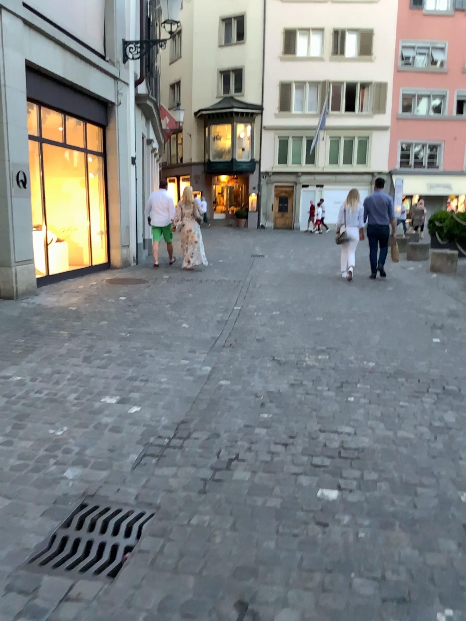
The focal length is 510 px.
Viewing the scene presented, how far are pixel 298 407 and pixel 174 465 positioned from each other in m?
1.05

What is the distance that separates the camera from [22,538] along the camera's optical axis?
82.6 inches

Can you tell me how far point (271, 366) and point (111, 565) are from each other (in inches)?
98.2

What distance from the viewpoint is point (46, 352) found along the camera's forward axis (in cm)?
448

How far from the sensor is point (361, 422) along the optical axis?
317cm

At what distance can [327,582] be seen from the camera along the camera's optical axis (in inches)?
71.9

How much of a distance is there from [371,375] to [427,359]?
0.73 meters

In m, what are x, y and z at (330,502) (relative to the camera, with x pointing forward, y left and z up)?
(2.32, -0.44, -0.90)

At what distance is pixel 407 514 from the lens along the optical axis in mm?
2221

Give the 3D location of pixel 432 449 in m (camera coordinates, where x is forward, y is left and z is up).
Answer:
(2.81, -1.09, -0.79)

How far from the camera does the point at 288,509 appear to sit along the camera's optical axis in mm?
2277

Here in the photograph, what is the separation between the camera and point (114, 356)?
446 cm

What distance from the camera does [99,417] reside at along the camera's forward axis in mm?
3252

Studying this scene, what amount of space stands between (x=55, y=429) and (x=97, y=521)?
95 cm

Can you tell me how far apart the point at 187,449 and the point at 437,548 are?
1.37 m

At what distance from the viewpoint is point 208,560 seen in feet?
6.45

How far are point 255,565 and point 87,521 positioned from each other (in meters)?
0.78

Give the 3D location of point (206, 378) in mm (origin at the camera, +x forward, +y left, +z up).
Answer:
(4012, 200, -583)
